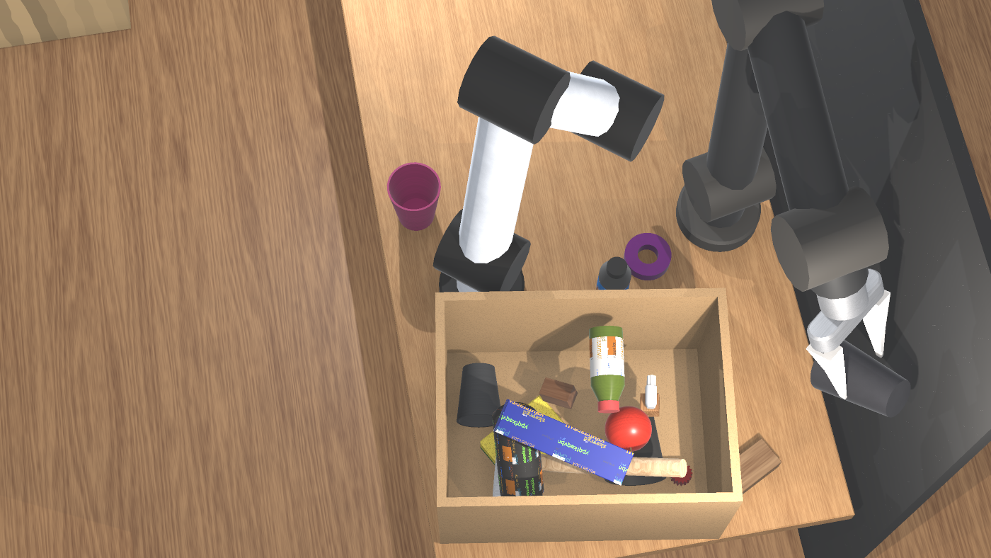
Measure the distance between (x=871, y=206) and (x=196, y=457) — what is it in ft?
5.075

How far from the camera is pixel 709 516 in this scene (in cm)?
214.7

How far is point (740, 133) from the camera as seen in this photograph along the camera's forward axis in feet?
7.105

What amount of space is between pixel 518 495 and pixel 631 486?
0.642 feet

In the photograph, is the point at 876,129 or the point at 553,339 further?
the point at 553,339

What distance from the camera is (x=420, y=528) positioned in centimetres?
292.6

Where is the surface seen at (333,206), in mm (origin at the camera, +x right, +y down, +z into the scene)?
(-325, -145, 3168)

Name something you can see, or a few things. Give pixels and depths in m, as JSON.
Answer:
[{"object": "cup", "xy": [414, 194], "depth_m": 2.456}, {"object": "bottle", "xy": [614, 275], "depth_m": 2.315}]

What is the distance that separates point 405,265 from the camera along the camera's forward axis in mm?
2429

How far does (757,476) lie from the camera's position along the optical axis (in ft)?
7.476

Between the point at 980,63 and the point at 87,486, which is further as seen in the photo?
the point at 980,63

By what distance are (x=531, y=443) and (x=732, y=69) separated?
1.829 feet

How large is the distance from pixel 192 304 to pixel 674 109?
108.4 centimetres

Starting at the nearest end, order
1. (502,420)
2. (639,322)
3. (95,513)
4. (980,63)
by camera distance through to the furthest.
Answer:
(502,420), (639,322), (95,513), (980,63)

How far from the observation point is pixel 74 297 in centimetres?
308.9

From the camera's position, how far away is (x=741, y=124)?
214.7cm

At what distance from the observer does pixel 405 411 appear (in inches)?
118.50

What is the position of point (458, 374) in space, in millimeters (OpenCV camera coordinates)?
(-55, 142, 2361)
